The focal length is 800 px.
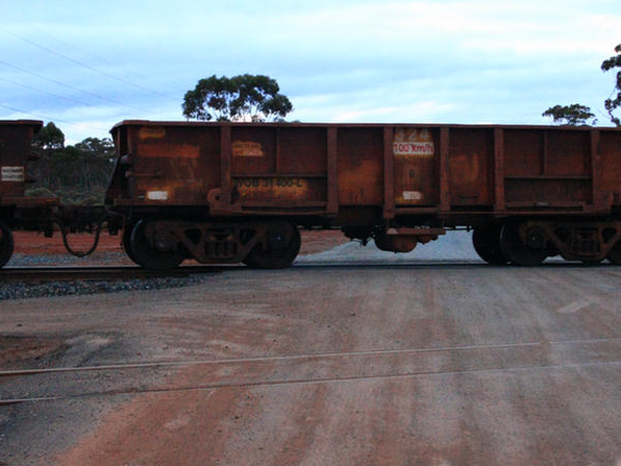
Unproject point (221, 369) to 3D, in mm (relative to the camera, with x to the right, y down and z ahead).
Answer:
(-771, 1180, 6948)

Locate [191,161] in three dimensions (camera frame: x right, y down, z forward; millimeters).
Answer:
(-2093, -1266, 13961)

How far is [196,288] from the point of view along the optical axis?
1156cm

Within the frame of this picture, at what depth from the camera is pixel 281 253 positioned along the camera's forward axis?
14.4 m

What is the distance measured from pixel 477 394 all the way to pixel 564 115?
49303 mm

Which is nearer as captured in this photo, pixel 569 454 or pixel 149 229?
pixel 569 454

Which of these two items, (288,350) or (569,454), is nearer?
(569,454)

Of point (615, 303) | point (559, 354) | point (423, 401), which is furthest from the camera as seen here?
point (615, 303)

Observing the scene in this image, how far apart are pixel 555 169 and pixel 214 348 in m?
9.43

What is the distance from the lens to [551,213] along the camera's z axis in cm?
1470

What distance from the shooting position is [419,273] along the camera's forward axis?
13.1m

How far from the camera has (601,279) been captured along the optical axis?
38.7 feet

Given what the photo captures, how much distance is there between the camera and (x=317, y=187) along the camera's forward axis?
14363 millimetres

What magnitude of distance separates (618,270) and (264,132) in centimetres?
656

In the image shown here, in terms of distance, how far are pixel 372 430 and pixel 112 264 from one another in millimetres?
14550

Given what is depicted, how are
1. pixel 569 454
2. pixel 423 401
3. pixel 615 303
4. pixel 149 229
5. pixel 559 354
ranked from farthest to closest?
pixel 149 229 > pixel 615 303 > pixel 559 354 > pixel 423 401 > pixel 569 454

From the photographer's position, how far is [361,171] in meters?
14.5

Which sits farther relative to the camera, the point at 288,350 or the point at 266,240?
the point at 266,240

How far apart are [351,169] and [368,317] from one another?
5.80 meters

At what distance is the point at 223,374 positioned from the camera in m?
6.78

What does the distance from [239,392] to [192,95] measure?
44551 mm

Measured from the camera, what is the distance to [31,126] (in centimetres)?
1399

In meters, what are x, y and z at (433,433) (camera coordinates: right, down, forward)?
(0.84, 1.36, 5.46)
